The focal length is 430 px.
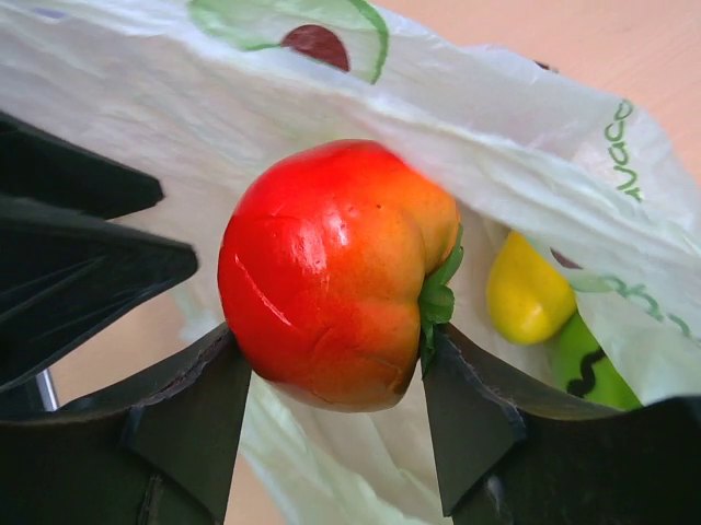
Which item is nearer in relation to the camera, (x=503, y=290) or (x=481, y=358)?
(x=481, y=358)

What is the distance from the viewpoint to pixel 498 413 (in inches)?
2.62

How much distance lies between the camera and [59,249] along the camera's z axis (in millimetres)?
136

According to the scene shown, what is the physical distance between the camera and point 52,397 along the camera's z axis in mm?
327

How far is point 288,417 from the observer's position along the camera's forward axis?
0.28 metres

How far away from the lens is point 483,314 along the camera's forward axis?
26.7 centimetres

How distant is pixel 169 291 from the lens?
12.81 inches

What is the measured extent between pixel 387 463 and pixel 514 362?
3.86 inches

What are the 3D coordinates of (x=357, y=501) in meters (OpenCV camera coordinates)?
(0.003, 0.144, 0.263)

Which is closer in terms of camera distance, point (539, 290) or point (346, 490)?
point (539, 290)

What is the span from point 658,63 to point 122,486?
1.192 ft

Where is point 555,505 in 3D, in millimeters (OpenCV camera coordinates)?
(26, 31, 55)

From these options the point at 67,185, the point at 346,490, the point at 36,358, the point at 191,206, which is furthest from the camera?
the point at 191,206

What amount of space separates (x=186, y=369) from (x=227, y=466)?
0.03 metres

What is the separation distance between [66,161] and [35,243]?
0.08 meters

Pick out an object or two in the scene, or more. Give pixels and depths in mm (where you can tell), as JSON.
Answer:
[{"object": "bag", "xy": [515, 164]}, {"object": "yellow fruit", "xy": [526, 290], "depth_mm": 217}]

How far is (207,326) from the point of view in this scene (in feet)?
1.03

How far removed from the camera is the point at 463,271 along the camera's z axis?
0.28 m
